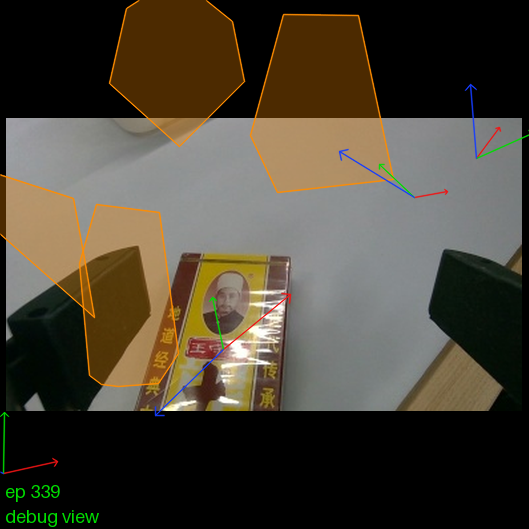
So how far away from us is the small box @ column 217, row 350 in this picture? About 12.5 cm.
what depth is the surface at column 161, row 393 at 11.7 cm, roughly.
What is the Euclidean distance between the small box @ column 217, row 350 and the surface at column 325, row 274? I'd say 7.8 cm.
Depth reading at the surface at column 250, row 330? Roughly 12.9 cm.
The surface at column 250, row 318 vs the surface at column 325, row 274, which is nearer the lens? The nearer one is the surface at column 250, row 318.
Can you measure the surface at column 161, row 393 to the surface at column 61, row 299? Around 7.0 cm, point to point.
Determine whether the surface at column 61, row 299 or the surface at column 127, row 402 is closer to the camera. It's the surface at column 61, row 299.
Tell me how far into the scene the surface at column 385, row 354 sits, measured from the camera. 14.1 cm, roughly.
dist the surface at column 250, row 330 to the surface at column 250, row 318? About 0.6 cm, straight-line.
